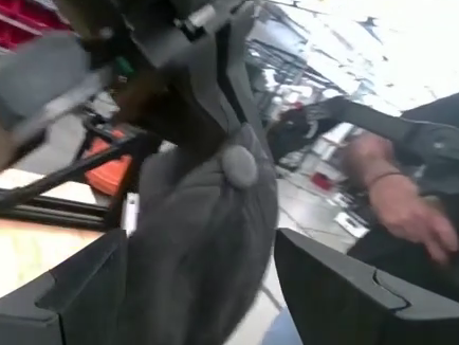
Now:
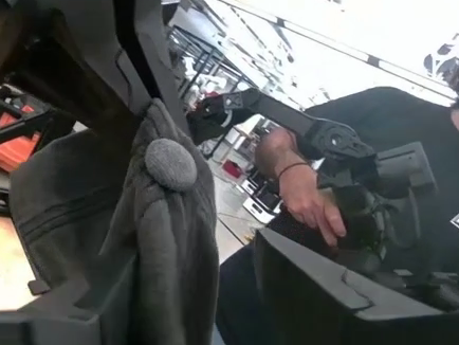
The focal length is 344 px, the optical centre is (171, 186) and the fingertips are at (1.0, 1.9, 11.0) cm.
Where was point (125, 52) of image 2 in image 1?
[222, 91]
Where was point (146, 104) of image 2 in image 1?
[237, 128]
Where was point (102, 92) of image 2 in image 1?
[205, 123]
